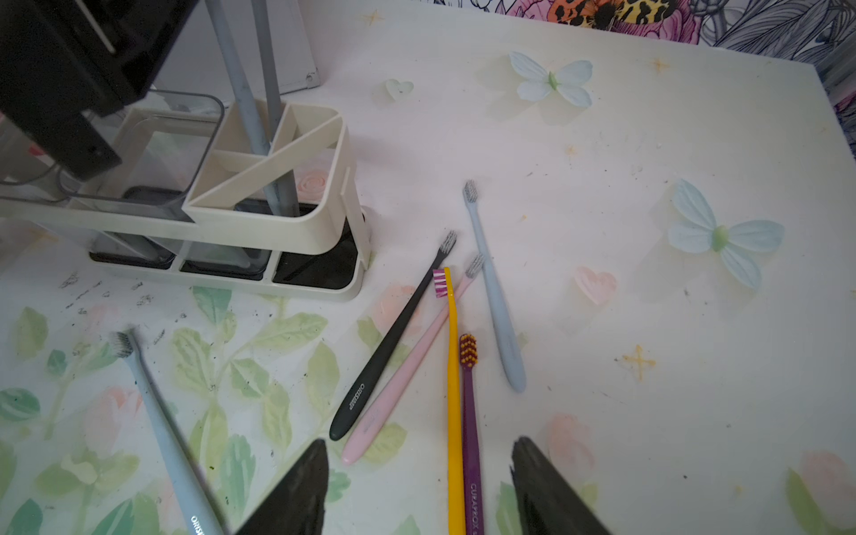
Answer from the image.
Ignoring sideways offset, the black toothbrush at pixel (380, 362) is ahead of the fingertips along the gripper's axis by 5 in.
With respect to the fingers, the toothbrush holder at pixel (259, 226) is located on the left.
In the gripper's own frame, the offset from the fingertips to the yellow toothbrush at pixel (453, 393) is 1 in to the right, 3 in down and 4 in forward.
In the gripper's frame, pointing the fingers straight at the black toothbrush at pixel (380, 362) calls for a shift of 1 in to the left and 3 in down.
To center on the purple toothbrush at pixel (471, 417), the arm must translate right.
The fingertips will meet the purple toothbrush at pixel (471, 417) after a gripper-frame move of 1 in to the right, 4 in down and 4 in forward.
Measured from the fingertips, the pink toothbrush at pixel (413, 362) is 6 in away.
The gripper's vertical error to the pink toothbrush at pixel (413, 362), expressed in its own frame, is 3 in down.
